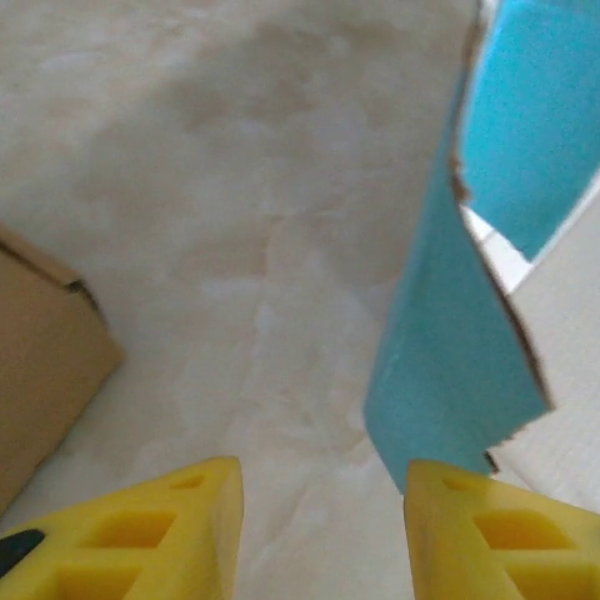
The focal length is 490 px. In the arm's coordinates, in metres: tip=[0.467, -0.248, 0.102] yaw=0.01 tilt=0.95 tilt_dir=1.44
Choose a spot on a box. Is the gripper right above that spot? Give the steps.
Box: at (21, 346)
Spot straight below the gripper: (276, 517)
Gap right in the image ≈ -0.073 m
Gap up in the image ≈ 0.034 m
Image right, in the arm's axes = (cos(yaw), sin(yaw)) = (cos(0.01), sin(0.01)) = (1.000, 0.010)
Image up, in the arm's axes = (-sin(yaw), cos(yaw)) = (-0.010, 1.000)
Move = gap right · image right + gap up · image up = -0.073 · (1.000, 0.010) + 0.034 · (-0.010, 1.000) = (-0.073, 0.033) m
New position = tip + move = (0.467, -0.248) + (-0.073, 0.033) = (0.394, -0.215) m
Length of the move = √((-0.073)² + 0.033²) = 0.080 m
Lined up (within 0.02 m)? 0.080 ≥ 0.02, so no
